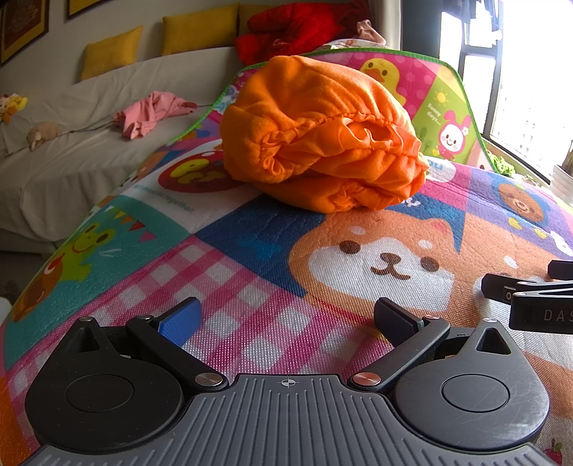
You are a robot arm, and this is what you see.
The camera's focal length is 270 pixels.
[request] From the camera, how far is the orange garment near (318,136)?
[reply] 6.8 in.
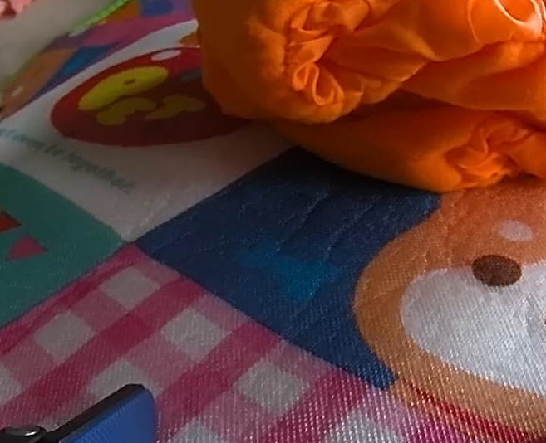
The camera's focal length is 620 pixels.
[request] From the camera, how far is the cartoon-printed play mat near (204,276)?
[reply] 7.8 in.
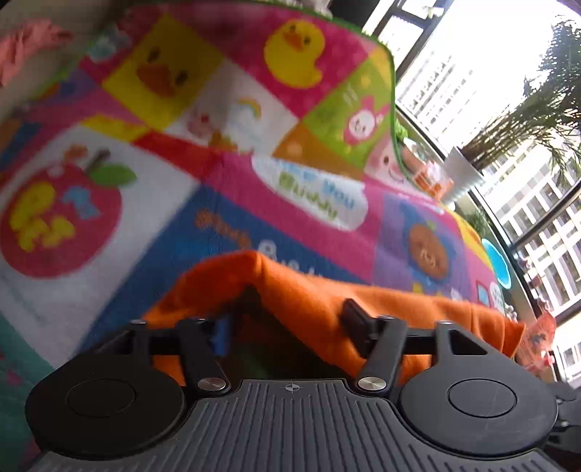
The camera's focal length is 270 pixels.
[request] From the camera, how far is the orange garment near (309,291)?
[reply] 5.2 in.
